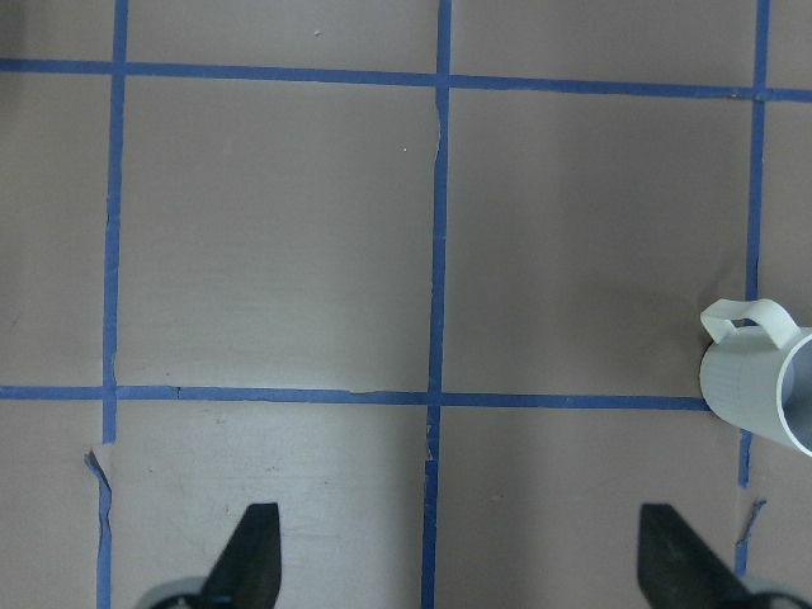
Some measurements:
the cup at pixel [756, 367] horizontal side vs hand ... right
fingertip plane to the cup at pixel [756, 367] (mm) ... 223
